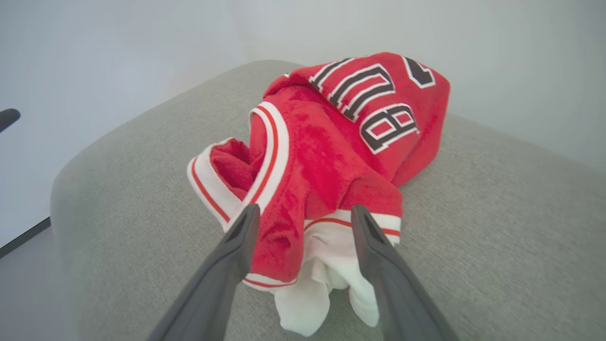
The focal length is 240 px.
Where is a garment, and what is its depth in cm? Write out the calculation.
Location: (331, 151)
Edge pixels: (265, 291), (349, 58)
Apparent size = √((349 − 265)² + (291 − 58)²) = 248 px
Physical size ≈ 17.6 cm
Distance = focal length × physical size / apparent size = 240 × 17.6 / 248 = 17.0 cm
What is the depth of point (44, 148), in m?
0.649
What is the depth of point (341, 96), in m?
0.173
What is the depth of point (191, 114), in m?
0.377
